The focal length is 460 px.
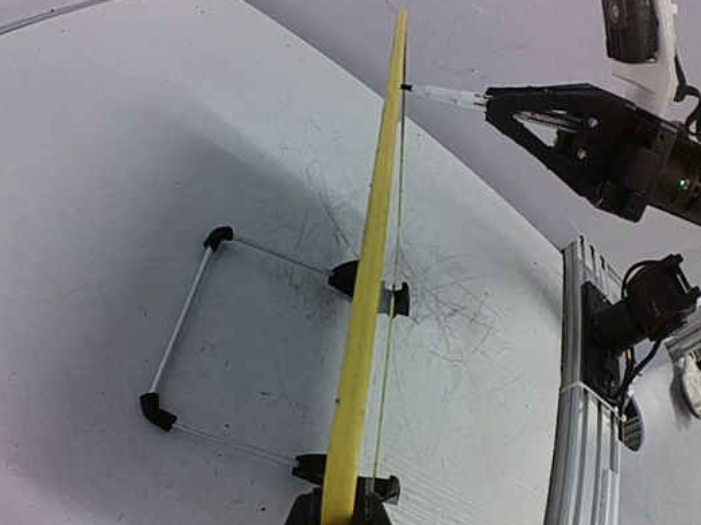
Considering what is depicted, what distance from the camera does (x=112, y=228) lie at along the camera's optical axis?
0.296m

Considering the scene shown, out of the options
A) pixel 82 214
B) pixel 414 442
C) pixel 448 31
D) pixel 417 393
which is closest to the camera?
pixel 82 214

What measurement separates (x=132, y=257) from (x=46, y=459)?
0.488ft

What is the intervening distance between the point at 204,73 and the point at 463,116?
36.8 centimetres

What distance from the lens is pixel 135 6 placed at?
1.544 ft

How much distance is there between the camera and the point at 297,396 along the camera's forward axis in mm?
299

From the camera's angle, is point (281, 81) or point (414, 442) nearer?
point (414, 442)

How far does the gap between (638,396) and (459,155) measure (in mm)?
447

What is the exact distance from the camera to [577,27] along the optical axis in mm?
509

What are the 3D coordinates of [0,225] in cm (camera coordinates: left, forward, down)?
(23.6, 24.7, -2.7)

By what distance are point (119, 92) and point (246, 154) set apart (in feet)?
0.455

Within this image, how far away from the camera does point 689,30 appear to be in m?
0.451

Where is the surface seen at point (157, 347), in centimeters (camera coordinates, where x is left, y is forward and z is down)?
(12.1, 26.7, 5.3)

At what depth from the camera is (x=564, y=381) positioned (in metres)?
0.478

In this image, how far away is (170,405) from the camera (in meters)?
0.250

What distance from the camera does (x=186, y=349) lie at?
27.7cm

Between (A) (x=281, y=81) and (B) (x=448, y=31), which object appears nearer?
(A) (x=281, y=81)

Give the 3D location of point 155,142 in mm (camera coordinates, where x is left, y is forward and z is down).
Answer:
(168, 363, -105)

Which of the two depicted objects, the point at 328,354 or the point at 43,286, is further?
the point at 328,354

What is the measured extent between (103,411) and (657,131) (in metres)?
0.348

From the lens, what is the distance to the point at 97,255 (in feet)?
0.913

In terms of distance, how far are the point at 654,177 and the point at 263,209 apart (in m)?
0.297

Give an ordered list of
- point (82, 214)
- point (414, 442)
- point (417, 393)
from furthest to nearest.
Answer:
point (417, 393)
point (414, 442)
point (82, 214)
